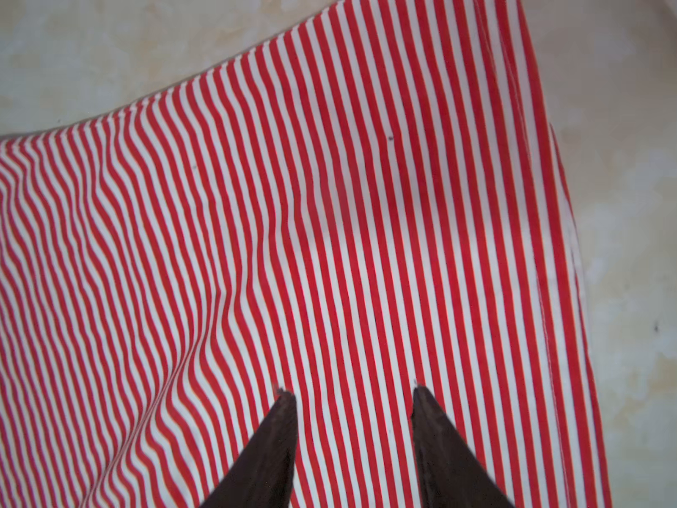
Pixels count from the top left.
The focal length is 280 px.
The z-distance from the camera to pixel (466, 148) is 6.1 in.
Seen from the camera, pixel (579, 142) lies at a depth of 5.6 in.
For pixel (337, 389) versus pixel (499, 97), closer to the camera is pixel (499, 97).
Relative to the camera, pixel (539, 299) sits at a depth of 6.1 in.
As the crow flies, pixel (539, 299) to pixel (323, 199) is 5.3 in.
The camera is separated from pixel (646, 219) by 5.5 in.
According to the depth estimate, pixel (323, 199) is 6.8 in from the camera.
